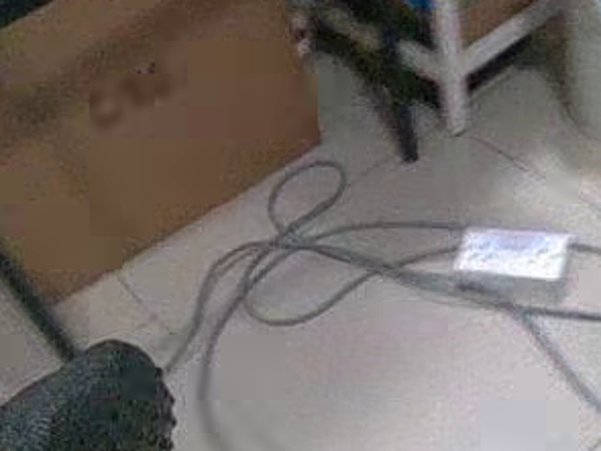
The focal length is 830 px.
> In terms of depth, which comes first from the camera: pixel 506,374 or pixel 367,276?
Pixel 506,374.
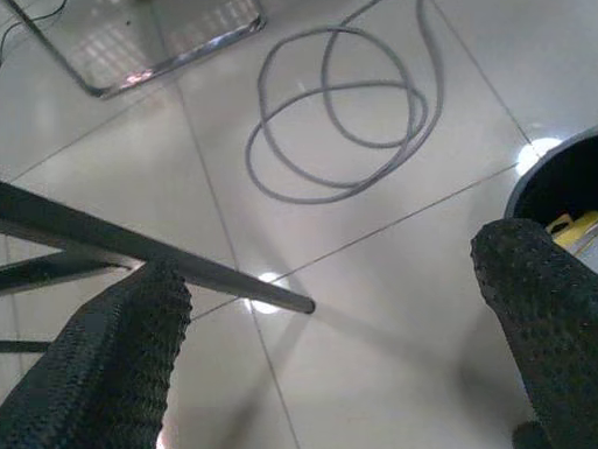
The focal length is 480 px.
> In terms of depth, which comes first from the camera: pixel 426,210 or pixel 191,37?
Pixel 426,210.
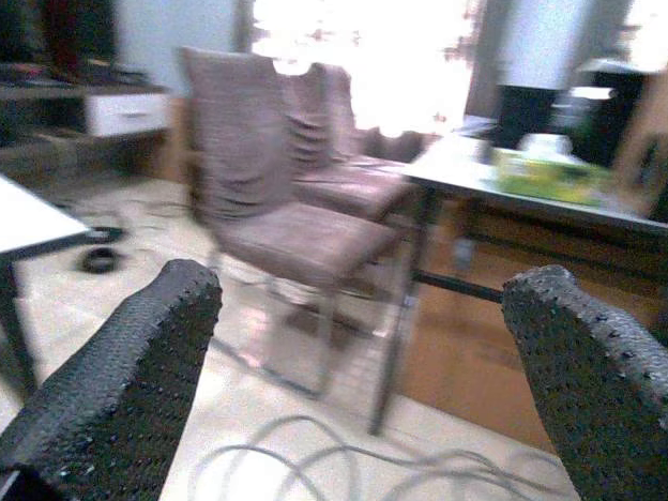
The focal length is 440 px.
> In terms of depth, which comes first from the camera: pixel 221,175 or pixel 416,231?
Pixel 416,231.
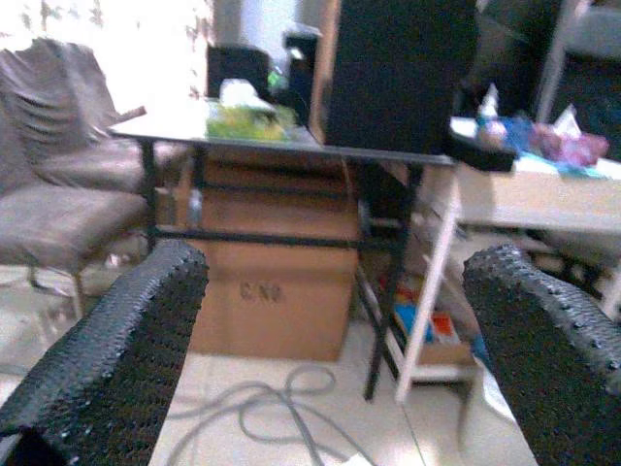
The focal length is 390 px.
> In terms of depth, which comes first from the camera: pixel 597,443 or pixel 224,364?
Pixel 597,443.
